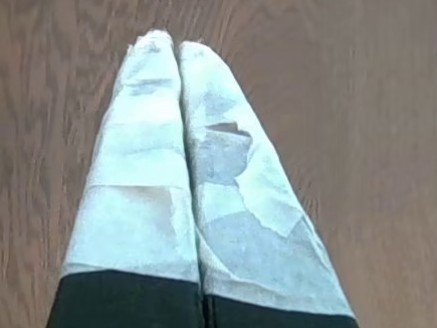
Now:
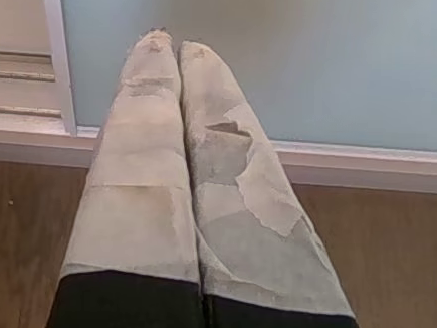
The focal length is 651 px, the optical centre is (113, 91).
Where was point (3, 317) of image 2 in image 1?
[6, 60]
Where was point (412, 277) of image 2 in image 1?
[409, 25]
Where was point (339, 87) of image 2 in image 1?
out of view
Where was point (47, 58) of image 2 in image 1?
out of view
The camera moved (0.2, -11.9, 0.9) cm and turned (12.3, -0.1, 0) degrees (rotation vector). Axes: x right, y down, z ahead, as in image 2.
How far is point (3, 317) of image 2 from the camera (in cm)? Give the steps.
Same point in image 1: (6, 60)
Lens distortion: small
Without the rotation = (6, 60) rotated by (-12.3, 0.1, 0) degrees = (6, 201)
Parallax in y = 201 − 317 = -116 px
Pixels from centre = 201 − 91 = 110 px
Depth = (focal length × move down − pixels from centre × move ahead) ÷ parallax = (651 × (-11.9) − 110 × 0.9) ÷ (-116) = (-7746.9 − 99) ÷ (-116) = -7845.9 ÷ (-116) = 67.6 cm
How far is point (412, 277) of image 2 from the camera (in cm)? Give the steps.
Same point in image 1: (409, 25)
Lens distortion: small
Without the rotation = (409, 25) rotated by (-12.3, 0.1, 0) degrees = (411, 165)
Parallax in y = 165 − 277 = -112 px
Pixels from centre = 165 − 91 = 74 px
Depth = (focal length × move down − pixels from centre × move ahead) ÷ parallax = (651 × (-11.9) − 74 × 0.9) ÷ (-112) = (-7746.9 − 66.6) ÷ (-112) = -7813.5 ÷ (-112) = 69.8 cm
